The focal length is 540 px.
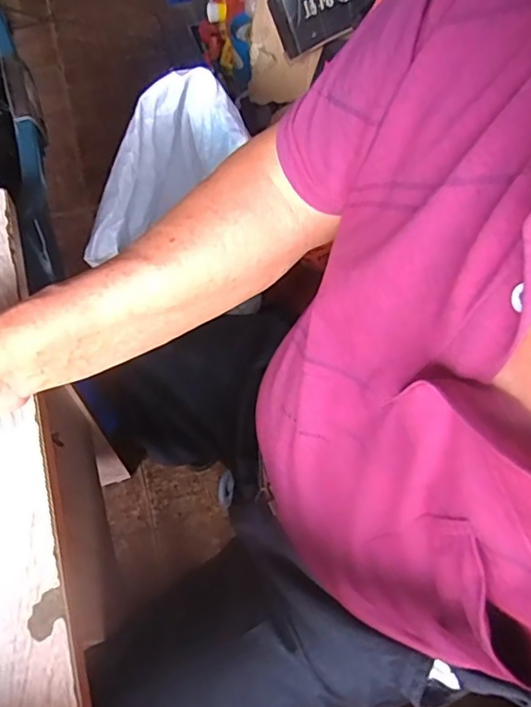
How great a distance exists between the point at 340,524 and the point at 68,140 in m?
1.545

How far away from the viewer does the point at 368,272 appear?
0.944 feet

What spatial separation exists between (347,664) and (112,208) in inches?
24.89

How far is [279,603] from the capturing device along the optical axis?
1.604 ft

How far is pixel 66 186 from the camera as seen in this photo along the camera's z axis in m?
1.559

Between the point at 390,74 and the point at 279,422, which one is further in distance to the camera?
the point at 279,422

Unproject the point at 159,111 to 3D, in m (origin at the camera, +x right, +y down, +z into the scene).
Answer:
(-0.151, -0.345, 0.760)

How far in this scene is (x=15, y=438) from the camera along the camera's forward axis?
373 millimetres

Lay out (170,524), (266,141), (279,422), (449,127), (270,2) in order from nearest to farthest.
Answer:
(449,127) → (266,141) → (279,422) → (270,2) → (170,524)

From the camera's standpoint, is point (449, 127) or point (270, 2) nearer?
point (449, 127)

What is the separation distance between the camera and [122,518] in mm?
1094

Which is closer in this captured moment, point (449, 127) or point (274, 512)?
point (449, 127)

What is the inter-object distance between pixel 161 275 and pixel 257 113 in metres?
0.952

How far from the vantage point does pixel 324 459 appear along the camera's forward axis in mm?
367

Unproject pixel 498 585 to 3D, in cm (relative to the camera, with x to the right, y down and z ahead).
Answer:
(11.3, 11.2, 26.8)

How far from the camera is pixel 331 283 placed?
0.333 metres

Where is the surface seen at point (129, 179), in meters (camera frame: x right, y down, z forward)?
(-0.194, -0.250, 0.770)

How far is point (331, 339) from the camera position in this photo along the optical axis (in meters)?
0.341

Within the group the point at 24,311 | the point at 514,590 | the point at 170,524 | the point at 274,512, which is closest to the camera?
the point at 514,590

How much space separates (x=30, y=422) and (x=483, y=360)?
297 mm

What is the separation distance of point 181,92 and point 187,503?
2.499 ft

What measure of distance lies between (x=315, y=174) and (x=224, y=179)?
6.3cm

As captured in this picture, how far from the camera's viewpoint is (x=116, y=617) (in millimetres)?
997
